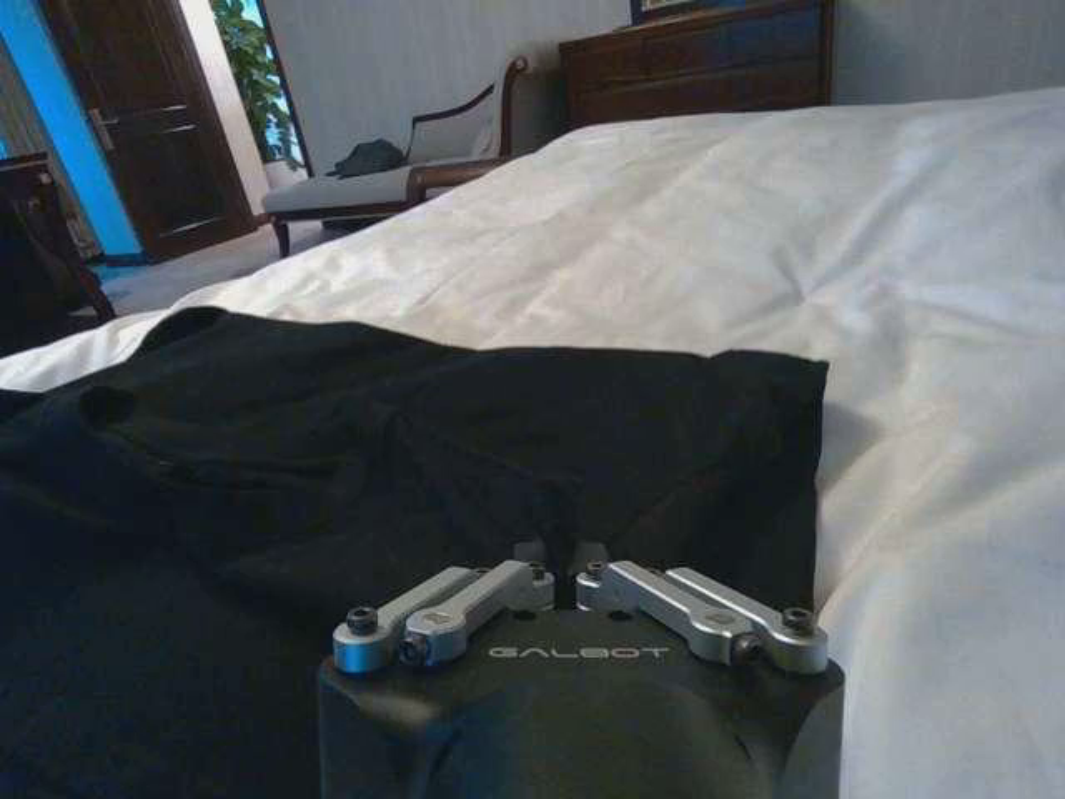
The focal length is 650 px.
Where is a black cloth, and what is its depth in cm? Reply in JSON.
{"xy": [257, 478], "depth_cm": 30.2}
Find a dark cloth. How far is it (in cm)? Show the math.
Location: (371, 157)
Opposite edges: (336, 162), (402, 151)
Span in pixels = √((402 - 336)² + (162 - 151)²) = 67 px
Actual span ≈ 42.0 cm
Depth = focal length · actual span / span in pixels = 650 · 42.0 / 67 = 407.5 cm
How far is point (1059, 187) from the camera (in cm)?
56.3
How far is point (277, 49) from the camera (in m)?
4.106
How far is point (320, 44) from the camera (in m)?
3.958
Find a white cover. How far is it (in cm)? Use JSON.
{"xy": [886, 242], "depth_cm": 55.7}
